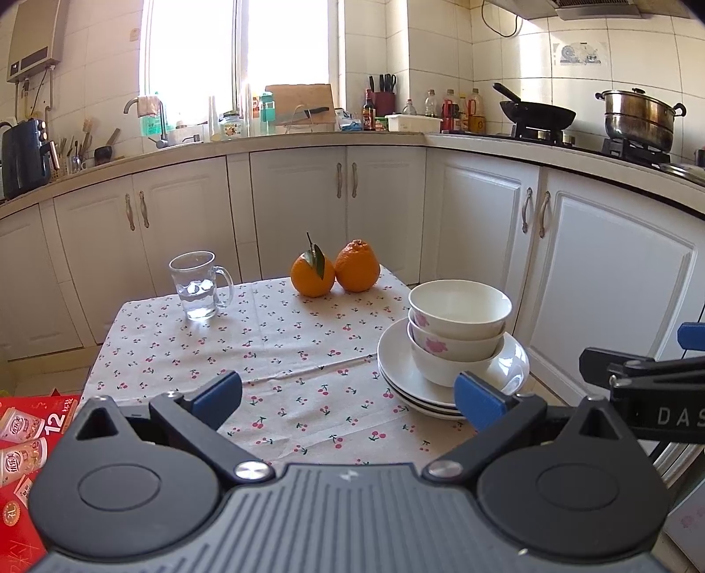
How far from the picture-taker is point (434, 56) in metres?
1.346

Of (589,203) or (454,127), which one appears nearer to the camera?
(589,203)

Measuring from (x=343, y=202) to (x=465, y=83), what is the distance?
1.049 meters

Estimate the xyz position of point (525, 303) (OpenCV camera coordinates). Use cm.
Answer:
(58.6, 2.2, 98.4)

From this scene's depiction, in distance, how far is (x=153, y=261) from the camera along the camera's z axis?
3.672ft

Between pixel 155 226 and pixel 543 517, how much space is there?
131.6 cm

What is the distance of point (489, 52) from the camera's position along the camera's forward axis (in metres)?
1.287

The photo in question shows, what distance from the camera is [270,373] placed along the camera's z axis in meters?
0.403

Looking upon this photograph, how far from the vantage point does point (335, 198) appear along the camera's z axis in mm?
1286

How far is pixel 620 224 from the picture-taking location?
0.594 metres

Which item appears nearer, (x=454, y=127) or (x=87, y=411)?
(x=87, y=411)

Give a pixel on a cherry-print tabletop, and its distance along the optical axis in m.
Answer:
(282, 353), 0.439 m

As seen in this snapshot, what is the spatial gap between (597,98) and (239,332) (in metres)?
1.254

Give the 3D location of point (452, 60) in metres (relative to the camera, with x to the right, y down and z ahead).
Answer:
(0.562, -1.281, 1.383)

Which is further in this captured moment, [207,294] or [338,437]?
[207,294]

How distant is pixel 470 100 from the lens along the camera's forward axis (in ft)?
4.699

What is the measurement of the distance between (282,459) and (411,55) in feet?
5.785

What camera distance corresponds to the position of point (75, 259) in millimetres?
970
